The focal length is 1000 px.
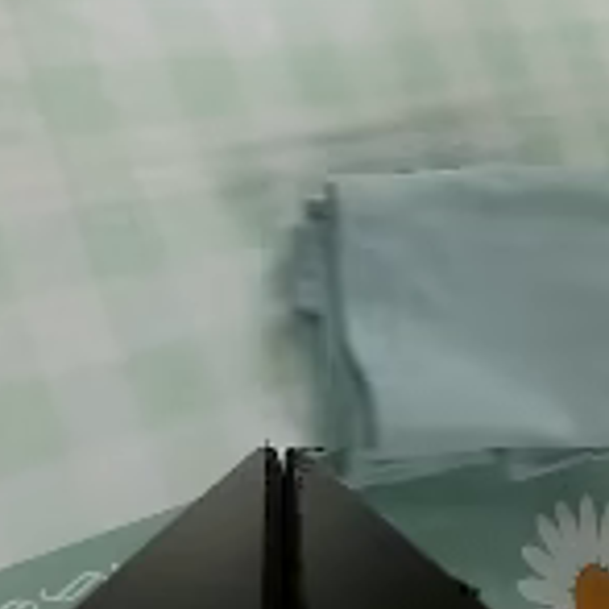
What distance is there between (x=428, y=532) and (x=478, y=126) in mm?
268

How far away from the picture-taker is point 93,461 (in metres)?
0.456

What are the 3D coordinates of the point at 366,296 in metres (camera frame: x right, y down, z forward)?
(0.035, -0.005, 0.559)

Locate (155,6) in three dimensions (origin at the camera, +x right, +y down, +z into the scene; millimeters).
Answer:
(-83, -166, 556)

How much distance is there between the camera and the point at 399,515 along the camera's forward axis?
20.66 inches

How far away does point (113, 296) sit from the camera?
48.8cm

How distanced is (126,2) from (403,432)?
0.280m

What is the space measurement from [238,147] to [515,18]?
0.848ft

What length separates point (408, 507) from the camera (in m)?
0.529

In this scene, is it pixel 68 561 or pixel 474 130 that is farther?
pixel 474 130

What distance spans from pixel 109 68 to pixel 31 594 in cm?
27.2

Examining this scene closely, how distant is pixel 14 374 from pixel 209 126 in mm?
180

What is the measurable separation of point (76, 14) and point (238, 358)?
20.2 cm

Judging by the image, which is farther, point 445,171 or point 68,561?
point 445,171

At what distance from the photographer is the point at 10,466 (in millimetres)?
438

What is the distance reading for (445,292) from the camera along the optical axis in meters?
0.582

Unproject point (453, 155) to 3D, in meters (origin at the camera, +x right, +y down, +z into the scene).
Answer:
(0.093, -0.094, 0.628)

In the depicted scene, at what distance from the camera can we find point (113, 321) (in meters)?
0.484

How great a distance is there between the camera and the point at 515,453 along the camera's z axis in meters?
0.574

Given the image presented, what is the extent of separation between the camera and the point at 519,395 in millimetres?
585
